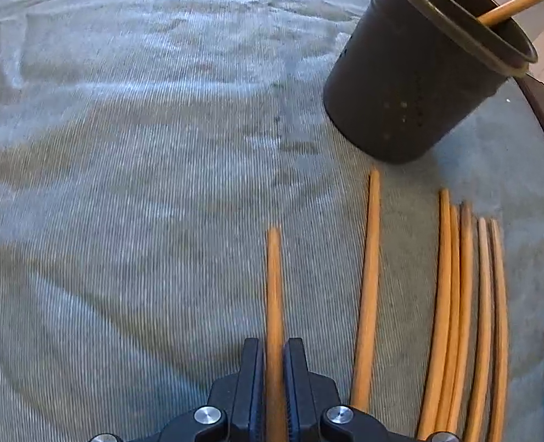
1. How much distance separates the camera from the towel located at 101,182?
approximately 13.6cm
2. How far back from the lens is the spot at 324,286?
approximately 14.0cm
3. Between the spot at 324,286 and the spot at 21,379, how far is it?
approximately 13.3cm
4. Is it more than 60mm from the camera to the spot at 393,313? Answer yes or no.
yes
